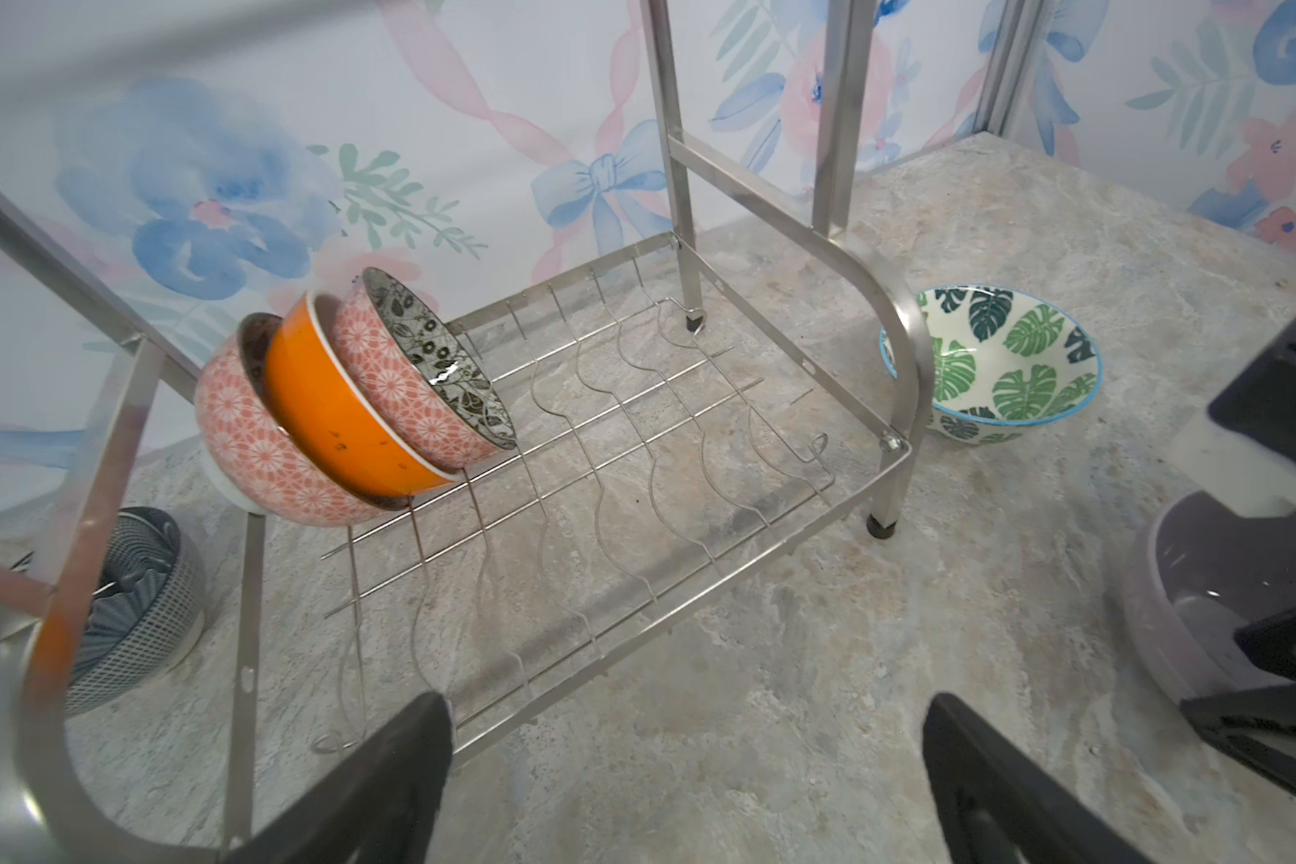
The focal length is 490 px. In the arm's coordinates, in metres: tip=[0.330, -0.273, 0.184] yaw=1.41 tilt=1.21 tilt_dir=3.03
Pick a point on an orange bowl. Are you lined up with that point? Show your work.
Orange bowl: pixel (319, 404)
Going straight down, the gripper lands at: (736, 832)
Error right in the picture: about -0.173 m
Error up in the picture: about 0.137 m
Picture right, in the arm's axes = (cos(yaw), sin(yaw)) = (cos(1.41), sin(1.41)) = (0.160, 0.987)
Picture up, in the arm's axes = (-sin(yaw), cos(yaw)) = (-0.987, 0.160)
Move = error right * picture right + error up * picture up = -0.173 * (0.160, 0.987) + 0.137 * (-0.987, 0.160) = (-0.163, -0.149) m
Goal = tip + move = (0.330, -0.273) + (-0.163, -0.149) = (0.167, -0.422) m
Length of the move = sqrt((-0.163)^2 + (-0.149)^2) = 0.221 m
Lined up (within 0.02 m)? 0.221 >= 0.02, so no
